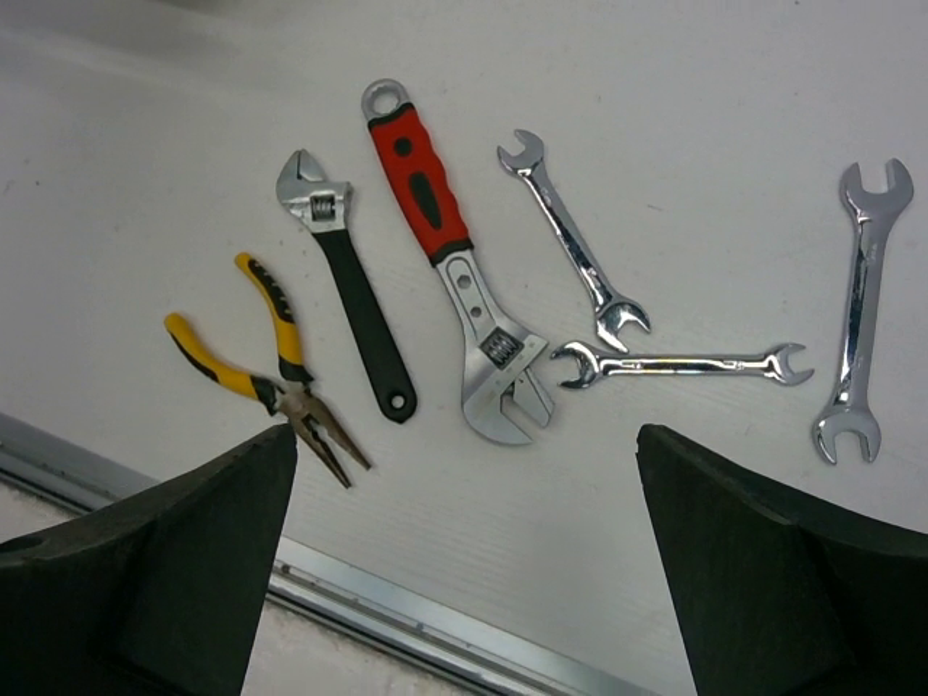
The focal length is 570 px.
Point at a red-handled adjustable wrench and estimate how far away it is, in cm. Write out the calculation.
Pixel: (500, 348)
Edges: (415, 109), (526, 442)
Size in pixels = √((526 − 415)² + (442 − 109)²) = 351 px
Physical size ≈ 22.3 cm
Depth = focal length × physical size ÷ size in pixels = 570 × 22.3 ÷ 351 = 36.2 cm
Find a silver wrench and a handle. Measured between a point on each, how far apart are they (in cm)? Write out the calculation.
Silver wrench: pixel (614, 311), depth ≈ 34.3 cm
Handle: pixel (413, 170), depth ≈ 35.6 cm
Offset across the image ≈ 15.1 cm
Depth offset = 35.6 − 34.3 = 1.3 cm
Distance = √(offset across the image² + depth offset²) = √(15.1² + 1.3²) = 15.2 cm
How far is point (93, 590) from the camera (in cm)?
7.0
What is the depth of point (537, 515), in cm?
33.4
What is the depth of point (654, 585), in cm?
32.3
